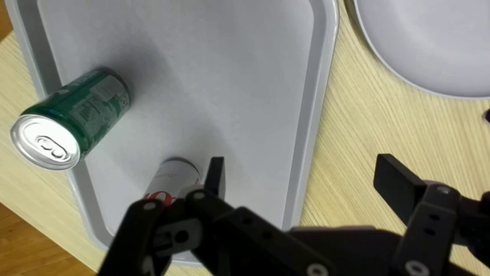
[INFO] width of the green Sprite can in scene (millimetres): 56
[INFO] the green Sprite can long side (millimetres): 110
